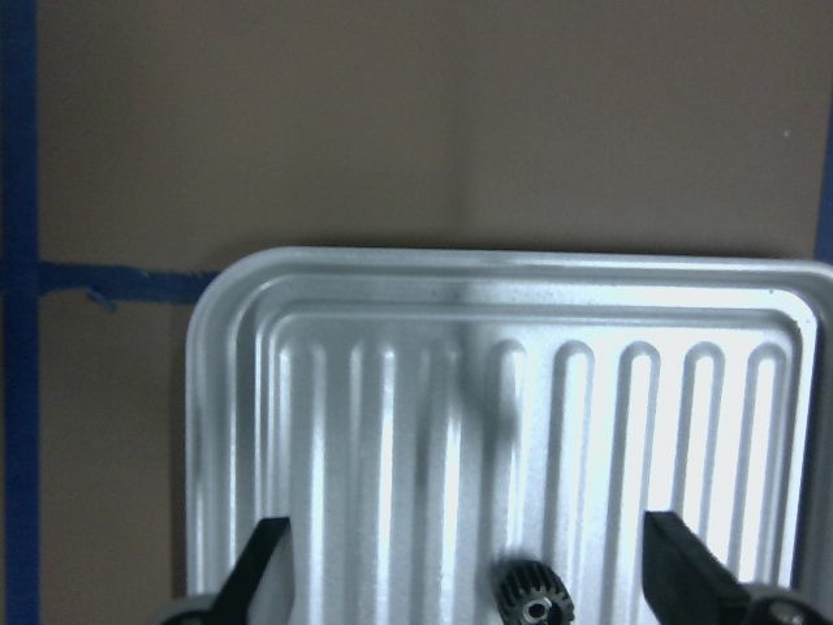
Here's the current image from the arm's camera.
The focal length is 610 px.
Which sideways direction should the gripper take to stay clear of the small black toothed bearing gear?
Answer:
Left.
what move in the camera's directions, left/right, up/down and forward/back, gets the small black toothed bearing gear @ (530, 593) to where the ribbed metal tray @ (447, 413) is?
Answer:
Left by 2.4 cm; up by 5.2 cm; forward by 0.5 cm.
